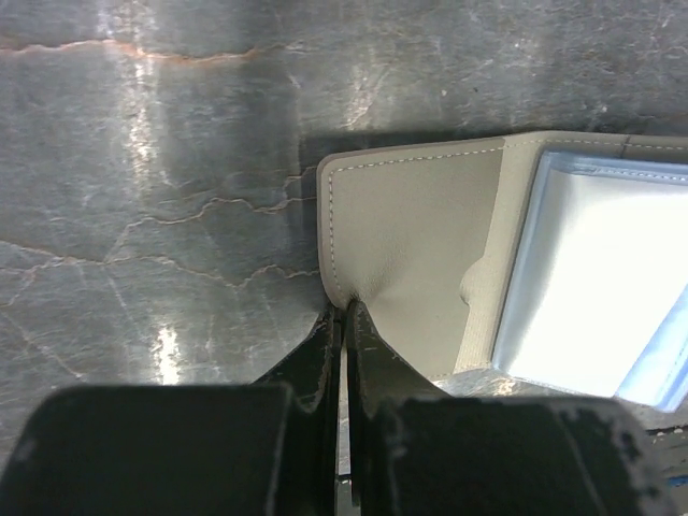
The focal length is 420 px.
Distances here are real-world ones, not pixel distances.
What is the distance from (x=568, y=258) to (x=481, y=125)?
56 mm

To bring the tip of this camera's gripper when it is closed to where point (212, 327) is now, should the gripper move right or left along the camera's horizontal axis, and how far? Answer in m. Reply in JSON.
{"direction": "left", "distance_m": 0.045}

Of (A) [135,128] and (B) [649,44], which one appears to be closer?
(A) [135,128]

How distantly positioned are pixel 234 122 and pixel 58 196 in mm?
51

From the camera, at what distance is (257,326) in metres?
0.149

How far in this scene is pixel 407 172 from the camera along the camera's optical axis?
0.425 feet

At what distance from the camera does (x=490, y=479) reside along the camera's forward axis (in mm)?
30

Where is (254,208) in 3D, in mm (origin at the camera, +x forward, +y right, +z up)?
(126, -29, 15)

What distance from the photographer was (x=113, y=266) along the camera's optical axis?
0.408 ft

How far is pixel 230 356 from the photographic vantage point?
0.153 metres

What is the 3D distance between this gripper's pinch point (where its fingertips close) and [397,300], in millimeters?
20

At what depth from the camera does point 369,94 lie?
0.117 meters

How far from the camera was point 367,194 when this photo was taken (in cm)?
12.9

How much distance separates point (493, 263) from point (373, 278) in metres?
0.047

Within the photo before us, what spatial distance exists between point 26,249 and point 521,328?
0.552 ft

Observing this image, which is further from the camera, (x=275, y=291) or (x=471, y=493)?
(x=275, y=291)

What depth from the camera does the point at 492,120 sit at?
130 mm

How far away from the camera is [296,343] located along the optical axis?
15.7cm

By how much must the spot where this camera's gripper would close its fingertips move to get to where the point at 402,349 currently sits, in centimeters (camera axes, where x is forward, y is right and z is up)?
(1.8, 2.3, -1.6)

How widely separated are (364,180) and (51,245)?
0.299 ft

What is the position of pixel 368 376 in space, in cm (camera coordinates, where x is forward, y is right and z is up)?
(8.4, 0.4, -2.3)

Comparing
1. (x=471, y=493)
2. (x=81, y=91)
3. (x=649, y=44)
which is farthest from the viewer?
(x=649, y=44)

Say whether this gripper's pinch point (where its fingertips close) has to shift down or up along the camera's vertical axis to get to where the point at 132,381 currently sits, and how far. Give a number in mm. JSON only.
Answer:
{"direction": "down", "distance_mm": 24}

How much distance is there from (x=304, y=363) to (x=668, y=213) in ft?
0.398

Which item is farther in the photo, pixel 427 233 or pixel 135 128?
pixel 427 233

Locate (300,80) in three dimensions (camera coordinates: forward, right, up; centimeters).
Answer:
(11.1, -1.3, 4.7)

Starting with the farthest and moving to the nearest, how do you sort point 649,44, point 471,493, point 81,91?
point 649,44, point 81,91, point 471,493
